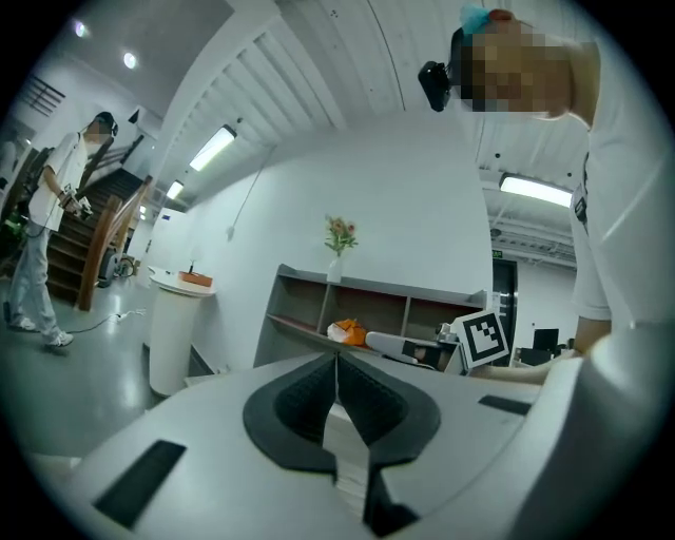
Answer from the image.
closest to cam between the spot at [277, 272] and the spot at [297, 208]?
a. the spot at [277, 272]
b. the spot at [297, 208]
a
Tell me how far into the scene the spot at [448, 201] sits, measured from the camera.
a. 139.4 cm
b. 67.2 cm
b
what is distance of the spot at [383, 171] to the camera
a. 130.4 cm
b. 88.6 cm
b
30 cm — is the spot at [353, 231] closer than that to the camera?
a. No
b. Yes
a
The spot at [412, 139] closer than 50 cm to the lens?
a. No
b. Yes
a
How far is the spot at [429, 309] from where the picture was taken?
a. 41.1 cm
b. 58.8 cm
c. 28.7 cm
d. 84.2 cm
b
